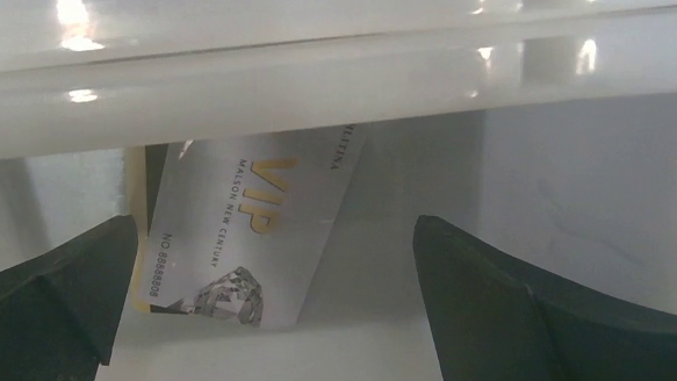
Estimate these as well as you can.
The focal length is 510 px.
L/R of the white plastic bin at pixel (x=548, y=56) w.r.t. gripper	Right
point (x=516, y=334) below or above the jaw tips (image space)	Below
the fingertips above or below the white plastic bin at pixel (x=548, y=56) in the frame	Below
